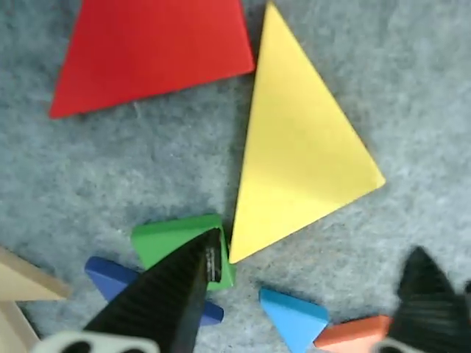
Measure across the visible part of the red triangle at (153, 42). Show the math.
Physical span ≈ 5.4 cm
Opposite edges: (65, 60), (245, 24)
Span in the image = √((245 − 65)² + (60 − 24)²) = 184 px
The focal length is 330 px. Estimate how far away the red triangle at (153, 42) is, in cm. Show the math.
Distance = focal length × physical span / span in the image = 330 × 5.4 / 184 = 9.7 cm
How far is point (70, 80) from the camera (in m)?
0.102
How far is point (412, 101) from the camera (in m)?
0.110
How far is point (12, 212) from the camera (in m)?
0.141
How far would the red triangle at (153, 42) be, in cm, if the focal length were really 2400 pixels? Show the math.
Distance = focal length × physical span / span in the image = 2400 × 5.4 / 184 = 70.4 cm
